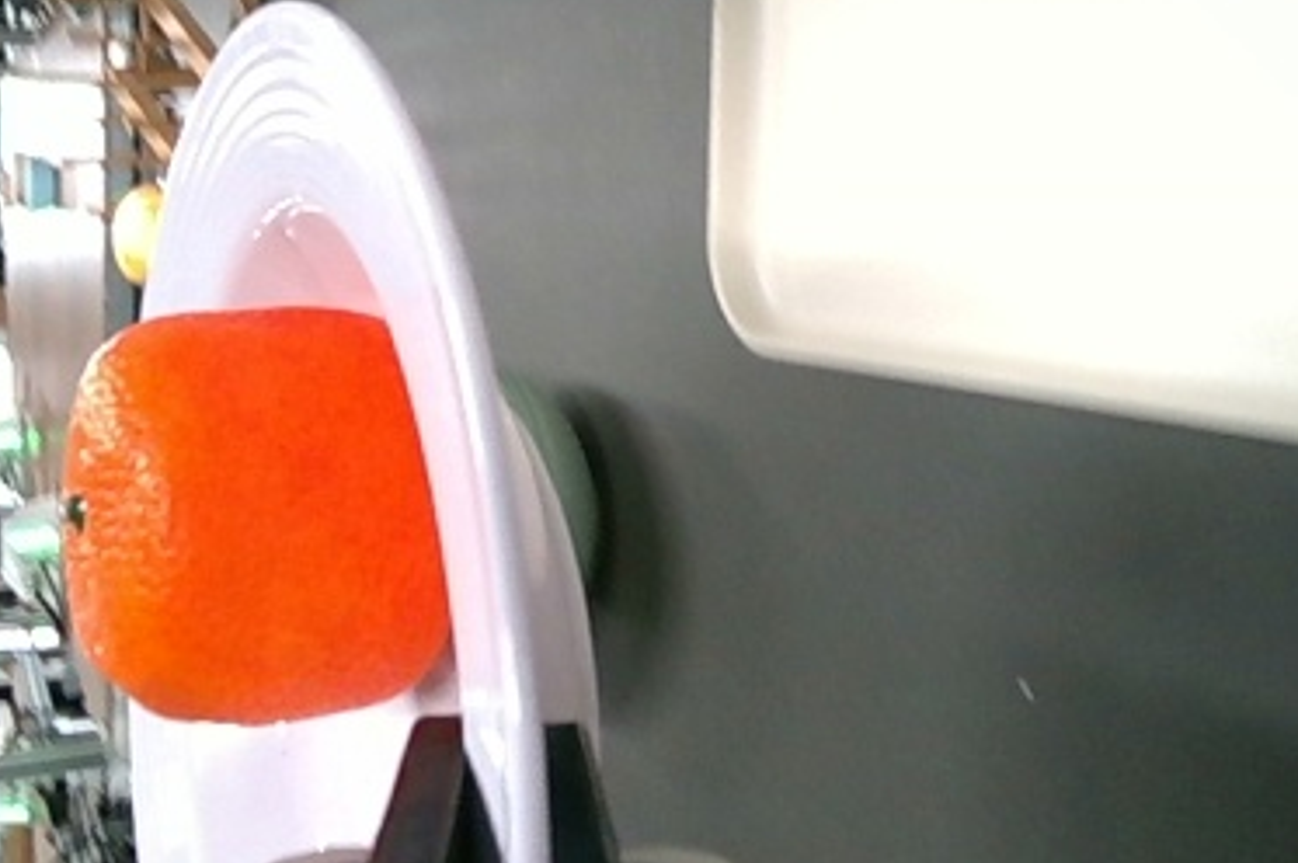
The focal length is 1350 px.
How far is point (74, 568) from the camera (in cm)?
20.4
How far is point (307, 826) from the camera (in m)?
0.259
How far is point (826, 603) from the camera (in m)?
0.402
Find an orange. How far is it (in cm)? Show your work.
Pixel: (255, 565)
Edge pixels: (219, 313), (273, 717)
Size in pixels = √((273 - 219)² + (717 - 313)²) = 408 px
Physical size ≈ 6.2 cm
Depth = focal length · physical size / size in pixels = 1350 · 6.2 / 408 = 20.5 cm
